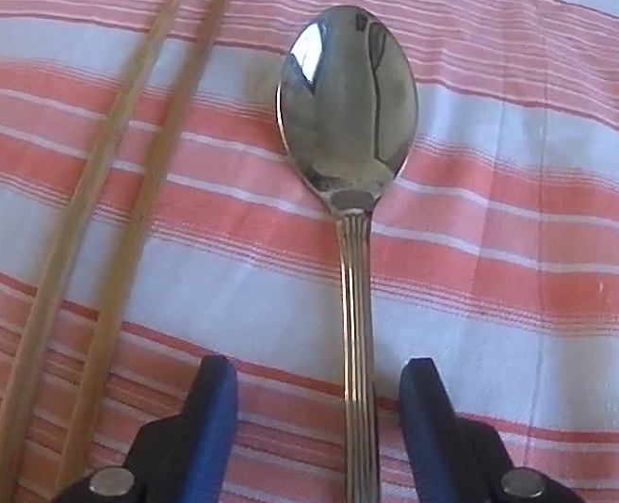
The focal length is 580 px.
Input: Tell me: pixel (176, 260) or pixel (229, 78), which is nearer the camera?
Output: pixel (176, 260)
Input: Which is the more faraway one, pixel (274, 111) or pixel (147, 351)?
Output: pixel (274, 111)
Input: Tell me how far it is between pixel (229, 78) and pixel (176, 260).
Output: 7.1 cm
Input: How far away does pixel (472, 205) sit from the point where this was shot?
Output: 15.6 cm
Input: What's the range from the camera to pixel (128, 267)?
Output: 14.3 cm
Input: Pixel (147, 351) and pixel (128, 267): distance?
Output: 2.5 cm
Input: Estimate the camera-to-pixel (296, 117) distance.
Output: 16.3 cm
